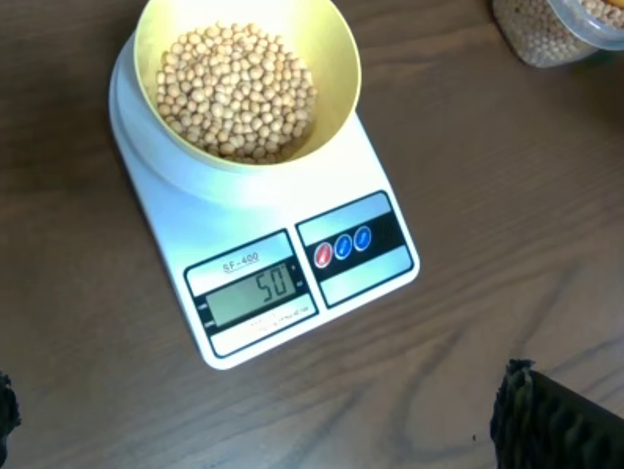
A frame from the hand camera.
(1) For this image, determine the depth of the surface at 354,142. Use m. Just the number.
Solution: 0.335
(2) Hey, which is nearer the camera, the surface at 568,238 or the surface at 356,326?
Solution: surface at 356,326
(3) Please determine how far apart the surface at 384,48 and the surface at 568,238 are. Use m. Just the number.
Solution: 0.199
(4) How far into the scene is the surface at 456,74, counting from the camera in m? Just the number.
Solution: 0.406
(5) How far is the surface at 505,372 away from the surface at 456,74 in m? Just the number.
Solution: 0.222
